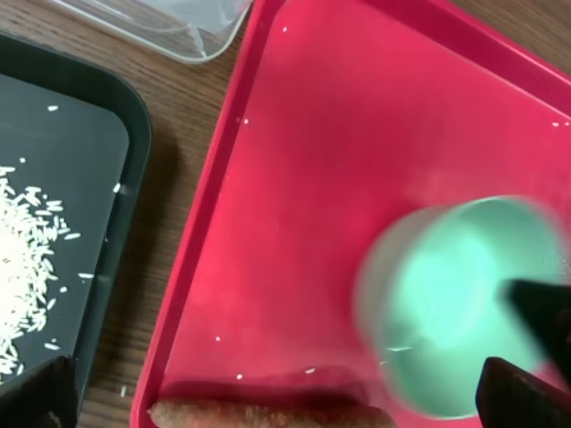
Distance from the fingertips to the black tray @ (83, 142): 15.7 cm.
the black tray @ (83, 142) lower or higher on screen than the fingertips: Higher.
